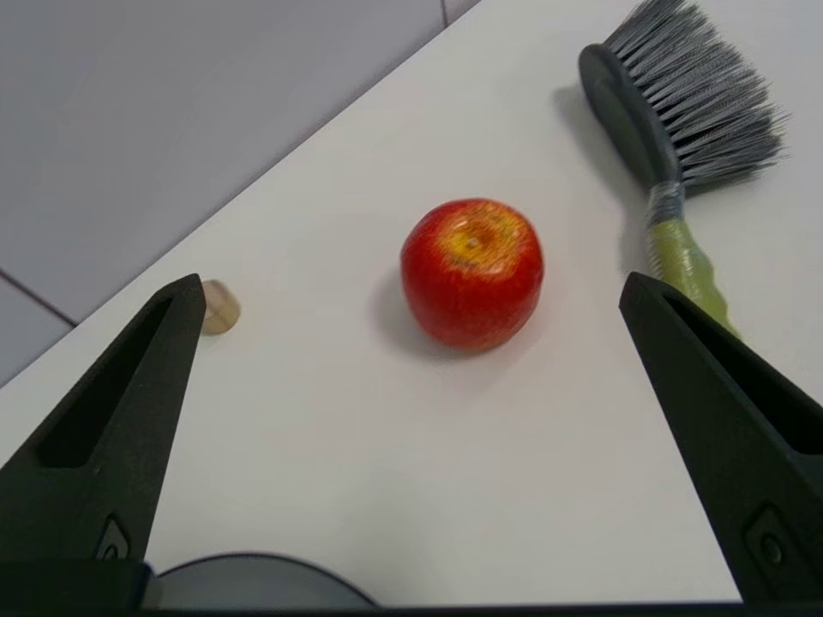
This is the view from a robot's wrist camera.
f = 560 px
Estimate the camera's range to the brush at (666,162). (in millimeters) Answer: Approx. 318 millimeters.
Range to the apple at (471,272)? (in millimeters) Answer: Approx. 278 millimeters.
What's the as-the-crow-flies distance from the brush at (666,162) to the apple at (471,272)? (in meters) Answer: Approx. 0.143 meters.
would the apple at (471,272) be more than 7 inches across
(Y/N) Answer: N.
